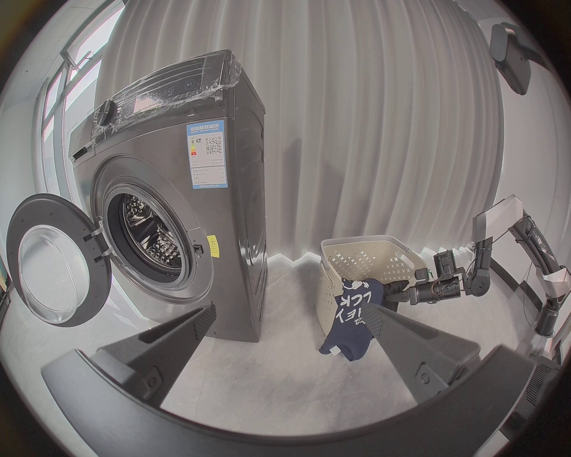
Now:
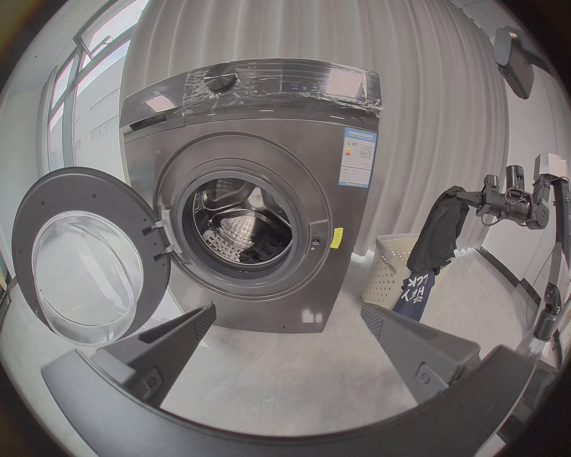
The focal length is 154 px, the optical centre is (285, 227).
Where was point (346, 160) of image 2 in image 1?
[194, 160]
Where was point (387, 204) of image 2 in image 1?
[354, 202]
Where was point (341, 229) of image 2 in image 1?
[213, 237]
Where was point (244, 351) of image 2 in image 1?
hidden
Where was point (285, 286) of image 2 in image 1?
[194, 291]
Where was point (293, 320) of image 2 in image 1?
[220, 326]
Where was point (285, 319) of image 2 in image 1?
[212, 325]
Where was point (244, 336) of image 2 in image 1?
hidden
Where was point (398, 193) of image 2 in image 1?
[365, 189]
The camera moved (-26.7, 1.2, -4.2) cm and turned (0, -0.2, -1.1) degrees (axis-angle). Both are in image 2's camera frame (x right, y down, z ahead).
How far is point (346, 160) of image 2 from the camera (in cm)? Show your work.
In image 1: (194, 160)
Lens distortion: too large to triangulate
Depth by eye ≈ 26.8 cm
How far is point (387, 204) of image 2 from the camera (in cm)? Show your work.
In image 1: (354, 202)
Lens distortion: too large to triangulate
Depth by eye ≈ 91.9 cm
